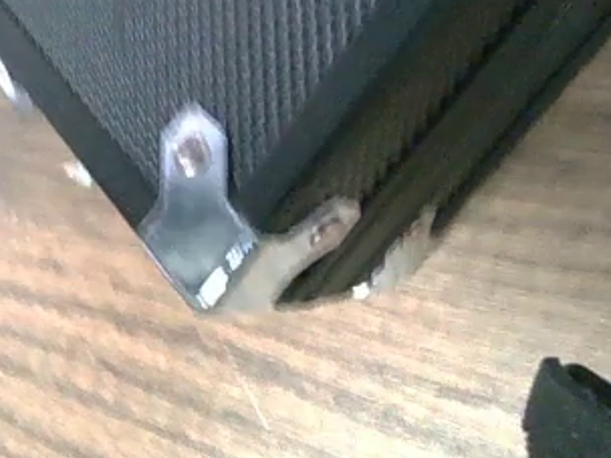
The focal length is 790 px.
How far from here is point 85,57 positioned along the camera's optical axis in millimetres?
121

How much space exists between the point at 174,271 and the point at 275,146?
0.023 m

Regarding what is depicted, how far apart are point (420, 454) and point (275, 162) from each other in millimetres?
81

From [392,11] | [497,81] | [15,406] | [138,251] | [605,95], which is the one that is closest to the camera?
[392,11]

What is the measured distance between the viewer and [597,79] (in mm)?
143

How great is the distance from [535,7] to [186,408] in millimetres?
123

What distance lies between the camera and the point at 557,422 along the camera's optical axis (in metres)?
0.099

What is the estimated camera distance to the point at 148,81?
0.375ft

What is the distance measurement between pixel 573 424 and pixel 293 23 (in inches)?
2.27

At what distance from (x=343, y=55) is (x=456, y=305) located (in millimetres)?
72

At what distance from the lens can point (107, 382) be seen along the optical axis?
0.202 metres

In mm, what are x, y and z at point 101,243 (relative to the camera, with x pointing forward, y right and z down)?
(204, -53, 4)

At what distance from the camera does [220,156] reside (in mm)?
107

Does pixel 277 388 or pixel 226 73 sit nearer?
pixel 226 73

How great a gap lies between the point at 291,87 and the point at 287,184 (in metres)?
0.013

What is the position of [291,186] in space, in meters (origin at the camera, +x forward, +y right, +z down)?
(0.102, -0.002, -0.006)

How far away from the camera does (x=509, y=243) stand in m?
0.151

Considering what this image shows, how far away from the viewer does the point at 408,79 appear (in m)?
0.100

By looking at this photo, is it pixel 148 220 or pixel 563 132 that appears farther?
pixel 563 132

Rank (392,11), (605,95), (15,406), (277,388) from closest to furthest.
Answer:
(392,11), (605,95), (277,388), (15,406)

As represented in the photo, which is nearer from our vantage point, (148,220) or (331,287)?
(148,220)

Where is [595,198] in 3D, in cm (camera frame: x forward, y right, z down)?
(14.3, 5.0, -0.6)

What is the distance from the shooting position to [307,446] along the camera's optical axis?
0.567 ft
